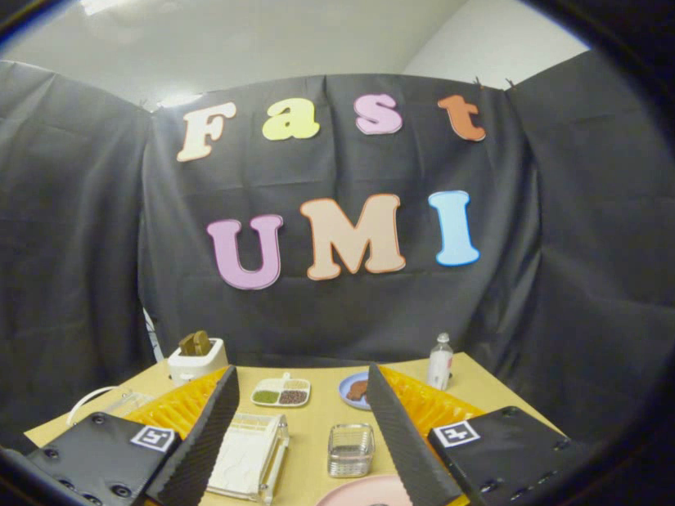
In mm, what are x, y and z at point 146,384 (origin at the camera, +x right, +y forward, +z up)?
(-599, 597, -485)

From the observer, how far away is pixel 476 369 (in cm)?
67.4

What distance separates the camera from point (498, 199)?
2.880 ft

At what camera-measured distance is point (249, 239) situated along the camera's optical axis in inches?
37.65

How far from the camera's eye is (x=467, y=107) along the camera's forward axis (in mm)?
922

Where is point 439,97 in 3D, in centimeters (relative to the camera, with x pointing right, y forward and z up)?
(47.8, 93.7, 79.0)

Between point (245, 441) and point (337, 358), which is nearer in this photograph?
point (245, 441)

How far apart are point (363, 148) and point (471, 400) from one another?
1012mm

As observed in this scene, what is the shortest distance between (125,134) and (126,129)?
0.118ft

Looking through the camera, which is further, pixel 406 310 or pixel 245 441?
pixel 406 310

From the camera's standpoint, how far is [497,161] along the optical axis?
0.895 meters

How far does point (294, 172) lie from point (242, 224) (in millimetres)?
299

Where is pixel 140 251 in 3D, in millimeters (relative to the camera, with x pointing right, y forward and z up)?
(-826, 913, 19)

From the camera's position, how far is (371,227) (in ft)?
3.075

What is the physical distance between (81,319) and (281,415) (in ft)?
2.746

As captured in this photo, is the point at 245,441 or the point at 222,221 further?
the point at 222,221

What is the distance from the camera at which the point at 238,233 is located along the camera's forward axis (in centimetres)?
95.8

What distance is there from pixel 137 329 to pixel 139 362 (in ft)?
0.561

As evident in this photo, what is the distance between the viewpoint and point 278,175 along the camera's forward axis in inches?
37.97

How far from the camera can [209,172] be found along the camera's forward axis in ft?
3.163

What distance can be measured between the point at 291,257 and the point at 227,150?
0.589 metres
